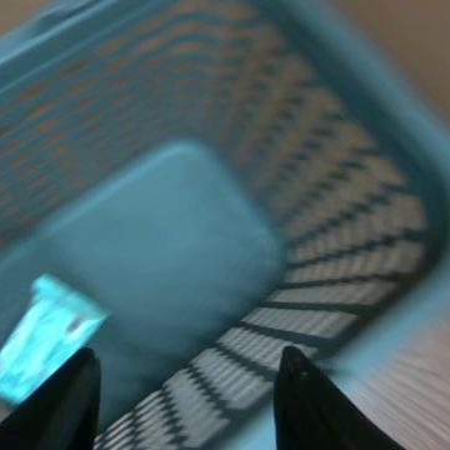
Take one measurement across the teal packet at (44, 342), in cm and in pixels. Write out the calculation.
Actual size ≈ 12.8 cm
Edges: (10, 402), (74, 292)
Apparent size = √((74 - 10)² + (402 - 292)²) = 127 px
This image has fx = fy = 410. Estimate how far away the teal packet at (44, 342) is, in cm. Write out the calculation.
Depth = focal length × actual size / apparent size = 410 × 12.8 / 127 = 41.3 cm
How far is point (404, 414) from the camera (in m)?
0.483
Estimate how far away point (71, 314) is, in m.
0.441
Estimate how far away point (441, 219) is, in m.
0.257
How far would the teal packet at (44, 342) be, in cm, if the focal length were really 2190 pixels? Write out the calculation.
Depth = focal length × actual size / apparent size = 2190 × 12.8 / 127 = 220.7 cm
